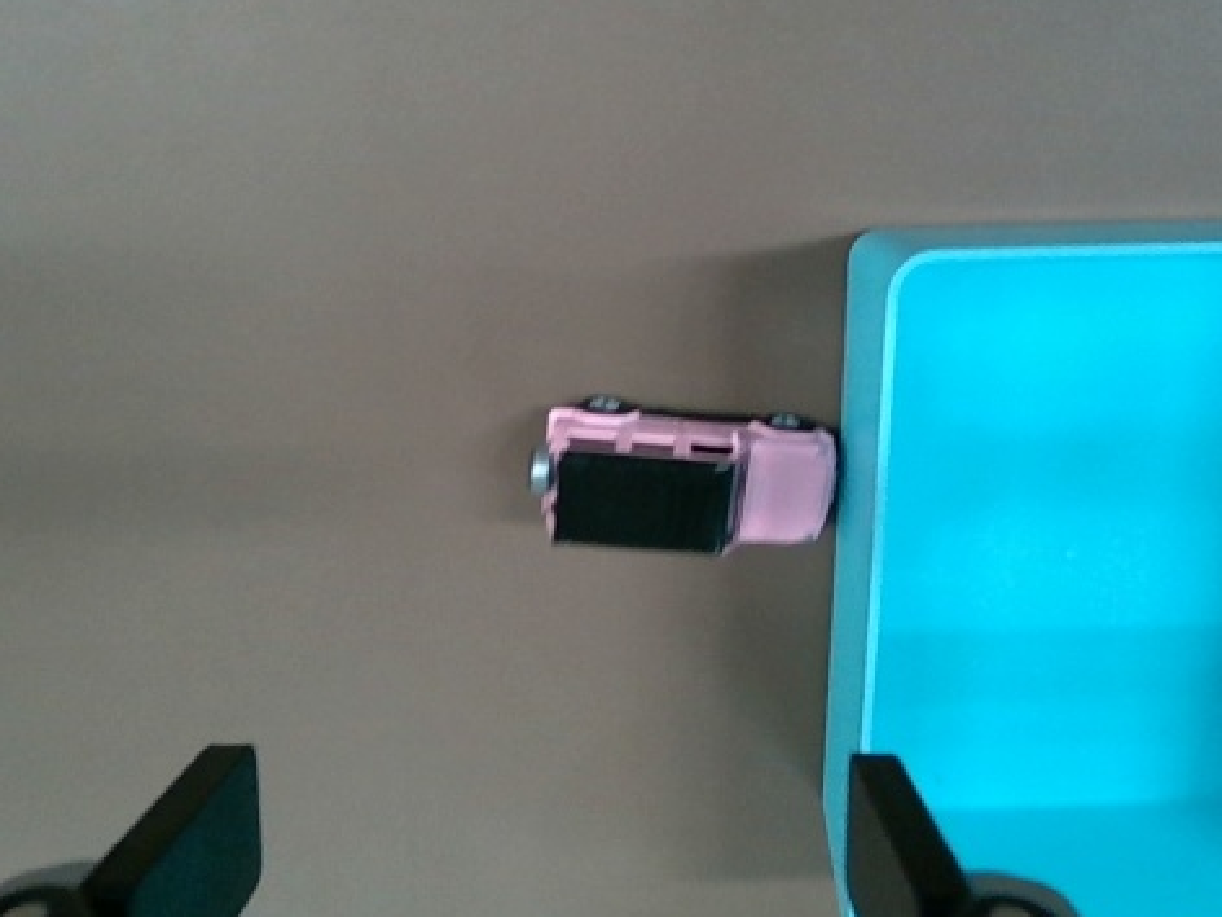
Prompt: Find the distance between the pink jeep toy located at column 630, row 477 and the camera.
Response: 0.403 meters

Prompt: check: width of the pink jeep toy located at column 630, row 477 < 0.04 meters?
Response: no

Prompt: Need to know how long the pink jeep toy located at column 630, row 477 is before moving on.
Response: 0.130 meters

